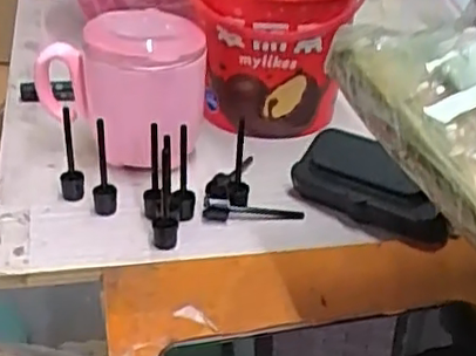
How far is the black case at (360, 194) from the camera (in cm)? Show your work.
Edge pixels: (294, 164), (448, 235)
Actual size: about 10.5 cm
Size in the image = sqrt((448 - 294)^2 + (235 - 164)^2) = 170 px
Focal length: about 750 px
Depth = focal length * actual size / size in the image = 750 * 10.5 / 170 = 46.3 cm
